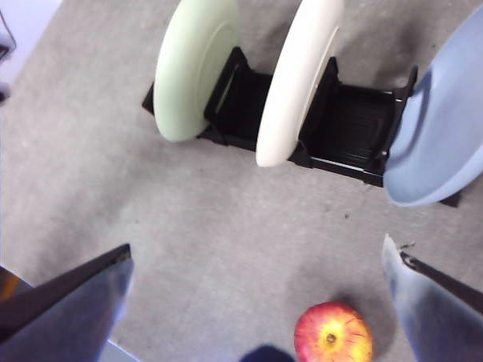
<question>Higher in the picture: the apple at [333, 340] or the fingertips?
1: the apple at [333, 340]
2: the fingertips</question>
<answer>2: the fingertips</answer>
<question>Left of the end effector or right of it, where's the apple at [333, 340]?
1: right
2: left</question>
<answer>1: right</answer>
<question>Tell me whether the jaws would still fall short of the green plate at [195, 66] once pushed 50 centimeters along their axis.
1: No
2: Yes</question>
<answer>1: No</answer>
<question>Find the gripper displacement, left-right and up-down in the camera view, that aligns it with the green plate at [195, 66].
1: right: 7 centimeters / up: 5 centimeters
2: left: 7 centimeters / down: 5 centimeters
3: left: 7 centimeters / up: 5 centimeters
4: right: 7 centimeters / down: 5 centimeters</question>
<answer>3: left: 7 centimeters / up: 5 centimeters</answer>
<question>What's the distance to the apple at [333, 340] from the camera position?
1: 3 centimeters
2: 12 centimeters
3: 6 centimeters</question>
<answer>3: 6 centimeters</answer>
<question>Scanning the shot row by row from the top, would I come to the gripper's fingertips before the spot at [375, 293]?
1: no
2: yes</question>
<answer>2: yes</answer>
